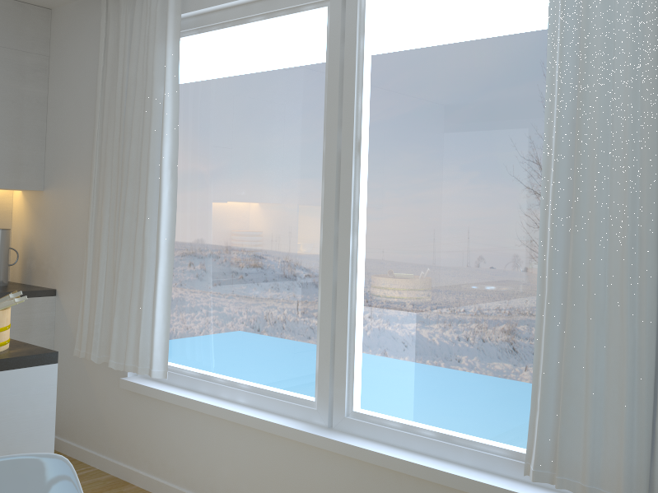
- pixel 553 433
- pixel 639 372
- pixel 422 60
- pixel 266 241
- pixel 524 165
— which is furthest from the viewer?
pixel 266 241

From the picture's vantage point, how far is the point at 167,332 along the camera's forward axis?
12.1ft

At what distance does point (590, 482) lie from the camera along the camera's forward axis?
2.25 m

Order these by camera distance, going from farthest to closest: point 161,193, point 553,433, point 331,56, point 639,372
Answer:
point 161,193, point 331,56, point 553,433, point 639,372

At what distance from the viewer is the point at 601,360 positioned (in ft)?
7.39

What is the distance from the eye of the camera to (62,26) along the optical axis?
14.5 feet

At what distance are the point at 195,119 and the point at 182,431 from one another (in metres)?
1.58

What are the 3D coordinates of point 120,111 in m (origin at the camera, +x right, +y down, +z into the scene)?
(-1.13, -0.73, 3.90)

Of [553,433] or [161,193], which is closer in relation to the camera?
[553,433]

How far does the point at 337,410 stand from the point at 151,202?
4.69 feet

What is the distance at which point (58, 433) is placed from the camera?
4396mm

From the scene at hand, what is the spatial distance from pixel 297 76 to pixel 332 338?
3.90 ft

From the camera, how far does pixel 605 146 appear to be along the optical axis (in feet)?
7.38

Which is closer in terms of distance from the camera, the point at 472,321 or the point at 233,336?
the point at 472,321

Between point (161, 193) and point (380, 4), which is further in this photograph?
point (161, 193)

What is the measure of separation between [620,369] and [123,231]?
254 centimetres

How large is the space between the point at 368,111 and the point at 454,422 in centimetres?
129

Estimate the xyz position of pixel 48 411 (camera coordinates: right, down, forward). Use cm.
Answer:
(-95, 56, 248)

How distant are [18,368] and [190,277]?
1435mm

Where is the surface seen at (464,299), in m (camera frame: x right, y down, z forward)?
(0.51, 0.20, 2.77)

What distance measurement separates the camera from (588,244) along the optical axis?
7.49 ft

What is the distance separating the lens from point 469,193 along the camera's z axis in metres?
2.75

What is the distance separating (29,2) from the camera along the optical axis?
4.36 metres
